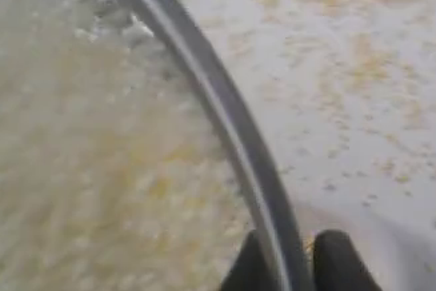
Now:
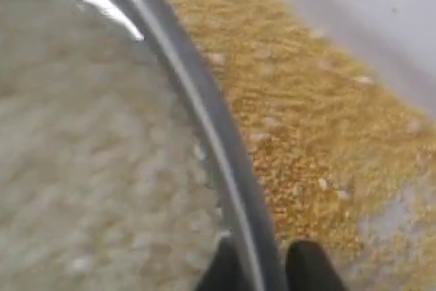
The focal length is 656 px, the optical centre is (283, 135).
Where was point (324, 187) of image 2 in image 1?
out of view
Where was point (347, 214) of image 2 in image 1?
out of view
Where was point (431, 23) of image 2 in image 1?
[292, 146]
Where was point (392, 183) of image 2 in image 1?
out of view
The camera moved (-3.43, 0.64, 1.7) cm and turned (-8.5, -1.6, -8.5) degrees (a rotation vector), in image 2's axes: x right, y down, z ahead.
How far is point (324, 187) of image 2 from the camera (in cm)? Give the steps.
In image 1: out of view, so can't triangulate
Estimated depth ~ 19.6 cm
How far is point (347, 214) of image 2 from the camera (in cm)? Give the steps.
In image 1: out of view, so can't triangulate
Estimated depth ~ 19.4 cm
